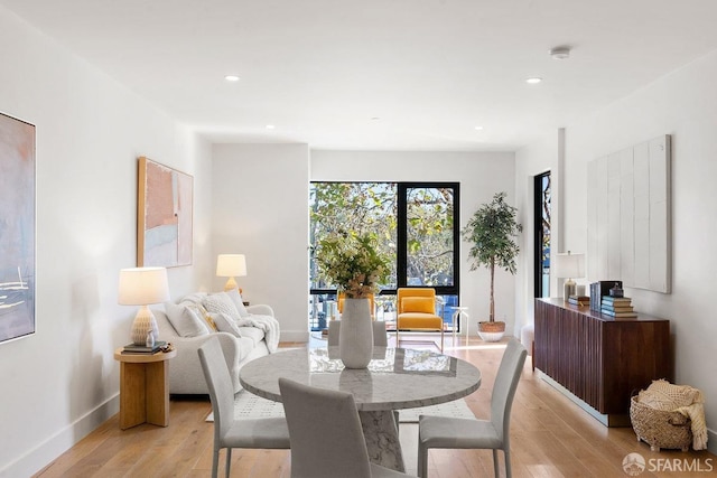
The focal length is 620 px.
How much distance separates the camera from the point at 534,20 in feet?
11.5

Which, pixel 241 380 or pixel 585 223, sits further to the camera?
pixel 585 223

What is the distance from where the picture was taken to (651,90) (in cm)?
487

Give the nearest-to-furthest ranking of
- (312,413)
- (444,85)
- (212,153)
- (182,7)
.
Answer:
(312,413) < (182,7) < (444,85) < (212,153)

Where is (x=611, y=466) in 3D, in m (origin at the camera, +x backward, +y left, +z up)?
(-3.76, -1.53, -1.38)

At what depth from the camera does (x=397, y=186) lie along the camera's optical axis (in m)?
8.99

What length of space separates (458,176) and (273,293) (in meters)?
3.11

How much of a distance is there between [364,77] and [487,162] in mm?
4513

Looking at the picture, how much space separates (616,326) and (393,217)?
4.80 meters

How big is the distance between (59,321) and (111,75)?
1918 millimetres

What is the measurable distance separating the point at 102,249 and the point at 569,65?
3.68m

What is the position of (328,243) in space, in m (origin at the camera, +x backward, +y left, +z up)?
(-2.96, 0.14, -0.02)

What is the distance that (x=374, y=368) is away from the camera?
2979mm

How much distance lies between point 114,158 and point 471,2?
3098 mm

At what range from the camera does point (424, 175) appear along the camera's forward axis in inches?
349

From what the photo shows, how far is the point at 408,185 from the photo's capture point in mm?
8992

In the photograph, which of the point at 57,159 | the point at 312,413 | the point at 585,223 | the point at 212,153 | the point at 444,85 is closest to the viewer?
the point at 312,413

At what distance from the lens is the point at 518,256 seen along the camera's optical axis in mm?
8617

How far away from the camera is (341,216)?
353 inches

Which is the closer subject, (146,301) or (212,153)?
(146,301)

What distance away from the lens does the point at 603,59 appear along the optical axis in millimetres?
4227

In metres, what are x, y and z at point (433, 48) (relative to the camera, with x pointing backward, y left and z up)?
(-4.02, -0.48, 1.24)

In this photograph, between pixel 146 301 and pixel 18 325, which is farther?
pixel 146 301
